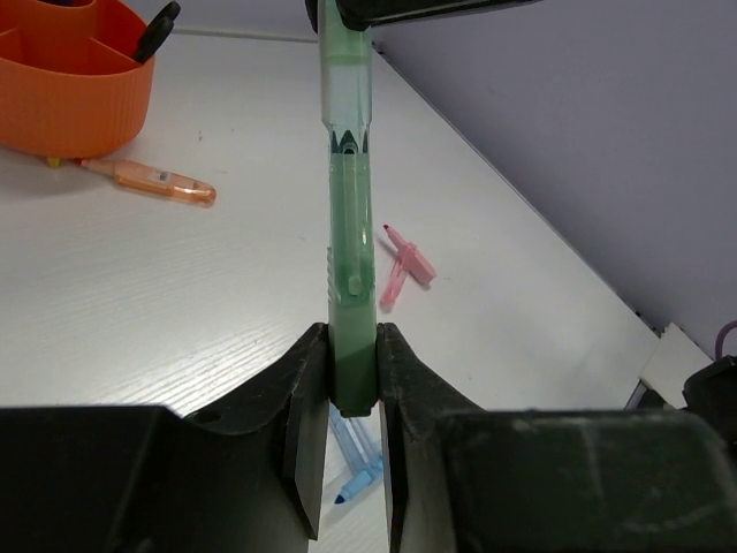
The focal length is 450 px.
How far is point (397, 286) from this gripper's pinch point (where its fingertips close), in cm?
31.7

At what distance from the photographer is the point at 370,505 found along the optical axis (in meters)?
0.062

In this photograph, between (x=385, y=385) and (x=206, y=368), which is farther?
(x=206, y=368)

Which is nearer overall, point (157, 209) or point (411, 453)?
point (411, 453)

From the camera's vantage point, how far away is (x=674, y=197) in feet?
2.094

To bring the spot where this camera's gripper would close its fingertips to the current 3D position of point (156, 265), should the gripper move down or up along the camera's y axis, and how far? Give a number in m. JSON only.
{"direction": "up", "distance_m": 0.030}

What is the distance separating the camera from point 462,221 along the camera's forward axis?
60.5 cm

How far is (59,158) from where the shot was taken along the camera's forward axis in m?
0.358

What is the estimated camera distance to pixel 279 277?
407 mm

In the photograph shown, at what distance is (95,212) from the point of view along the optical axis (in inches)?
14.18

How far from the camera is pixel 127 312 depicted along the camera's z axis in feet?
1.059

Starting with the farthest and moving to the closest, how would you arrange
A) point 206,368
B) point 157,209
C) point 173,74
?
point 173,74, point 157,209, point 206,368

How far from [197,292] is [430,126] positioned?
520 mm

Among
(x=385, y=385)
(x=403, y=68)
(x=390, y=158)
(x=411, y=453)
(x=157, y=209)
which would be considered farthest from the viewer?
(x=403, y=68)

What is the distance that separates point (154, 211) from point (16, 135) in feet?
0.347

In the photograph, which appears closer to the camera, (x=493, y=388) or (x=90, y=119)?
(x=90, y=119)

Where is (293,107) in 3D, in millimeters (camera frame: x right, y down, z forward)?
(-103, -229, 587)

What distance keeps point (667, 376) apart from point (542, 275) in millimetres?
208

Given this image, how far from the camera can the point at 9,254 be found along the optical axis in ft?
1.015

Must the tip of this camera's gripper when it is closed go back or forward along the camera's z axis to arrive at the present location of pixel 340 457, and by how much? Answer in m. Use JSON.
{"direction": "back", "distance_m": 0.045}

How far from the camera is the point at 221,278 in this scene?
0.377 m

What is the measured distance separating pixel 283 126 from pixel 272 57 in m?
0.162

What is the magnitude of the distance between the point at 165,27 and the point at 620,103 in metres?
0.607

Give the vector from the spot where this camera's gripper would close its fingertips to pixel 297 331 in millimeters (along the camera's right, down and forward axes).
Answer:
(-57, 24, 231)

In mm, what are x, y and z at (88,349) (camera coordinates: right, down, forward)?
(-188, 44, 295)

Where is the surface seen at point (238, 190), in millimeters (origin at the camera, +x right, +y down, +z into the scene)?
(-133, -92, 450)

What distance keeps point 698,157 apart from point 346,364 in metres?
0.692
